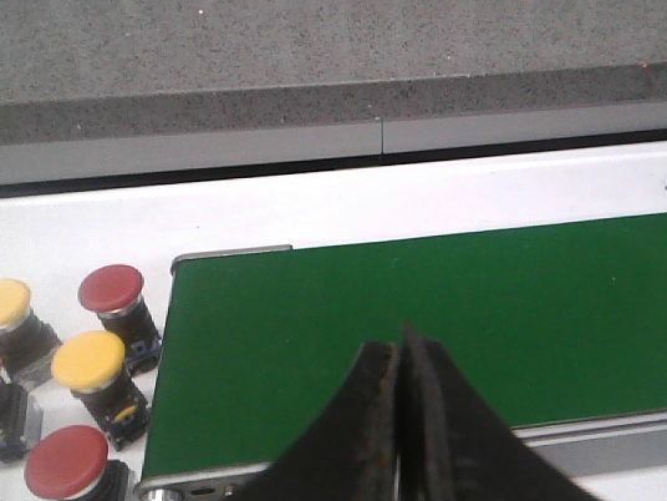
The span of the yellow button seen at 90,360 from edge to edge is 0.037 m.
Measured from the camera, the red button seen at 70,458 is 0.304 m away.
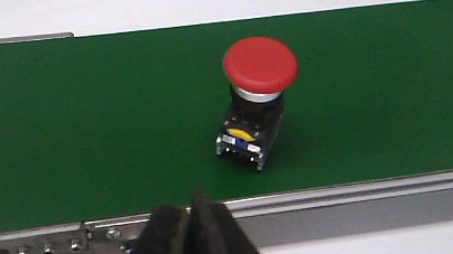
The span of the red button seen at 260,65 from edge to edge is 0.038 m.
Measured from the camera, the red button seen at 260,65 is 0.281 m away.
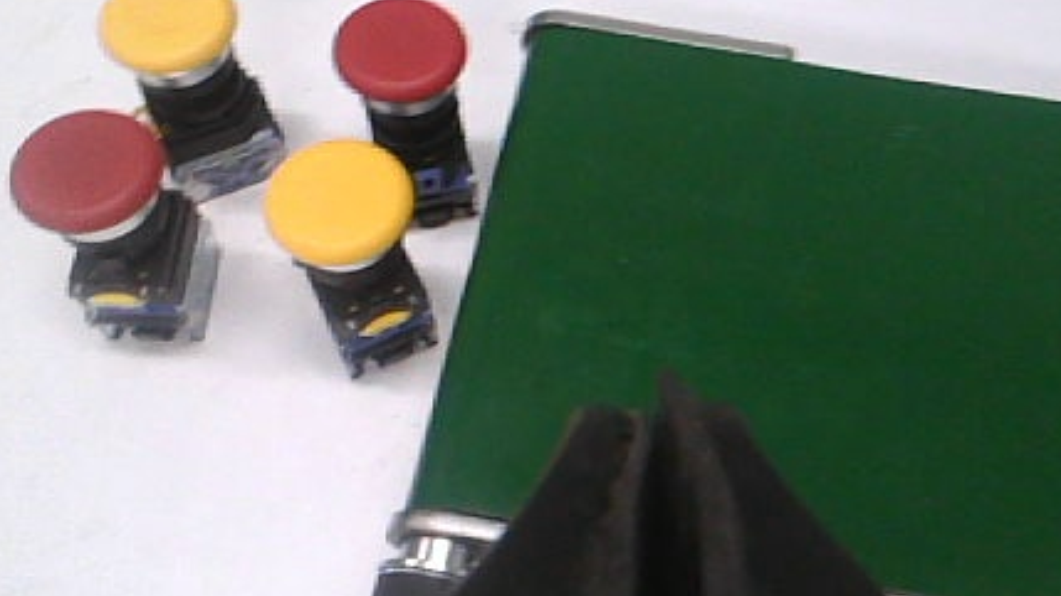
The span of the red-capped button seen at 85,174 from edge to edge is 0.037 m.
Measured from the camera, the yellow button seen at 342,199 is 0.315 m away.
